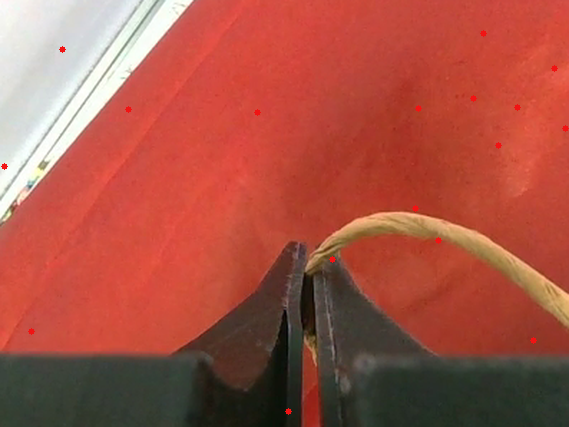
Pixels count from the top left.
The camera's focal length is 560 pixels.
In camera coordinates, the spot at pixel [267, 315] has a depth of 3.9 inches.
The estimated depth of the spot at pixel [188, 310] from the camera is 10.4 inches.
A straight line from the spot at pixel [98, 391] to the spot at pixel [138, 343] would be 9.7 inches long.
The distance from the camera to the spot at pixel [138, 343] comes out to 10.7 inches.
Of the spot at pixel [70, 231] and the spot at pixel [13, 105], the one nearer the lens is the spot at pixel [70, 231].
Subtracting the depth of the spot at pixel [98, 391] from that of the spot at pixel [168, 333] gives 9.0 inches.
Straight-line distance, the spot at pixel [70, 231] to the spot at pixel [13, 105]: 7.7 inches.
